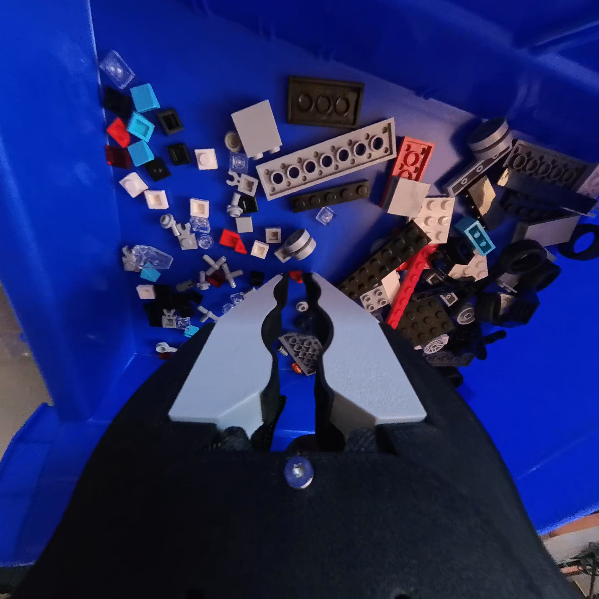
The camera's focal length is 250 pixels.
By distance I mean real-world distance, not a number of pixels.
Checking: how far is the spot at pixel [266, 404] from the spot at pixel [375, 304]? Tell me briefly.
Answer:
Best guess: 0.111 m.
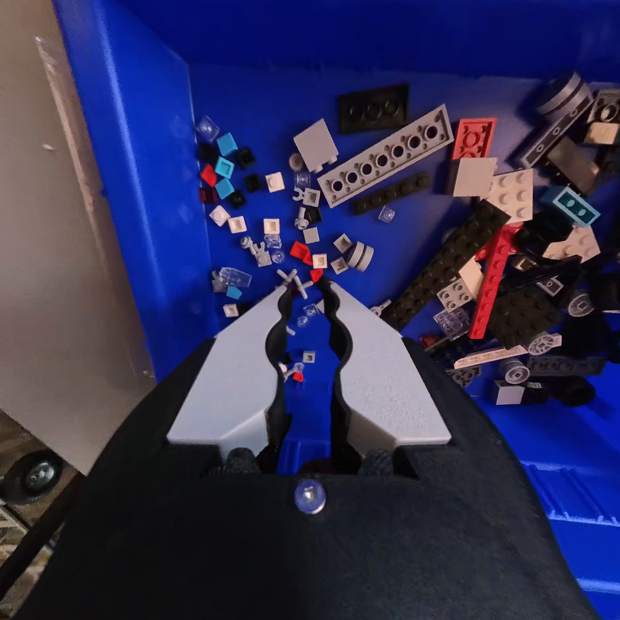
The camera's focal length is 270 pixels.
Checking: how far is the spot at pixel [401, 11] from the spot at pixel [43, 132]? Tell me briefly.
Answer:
Best guess: 0.181 m.
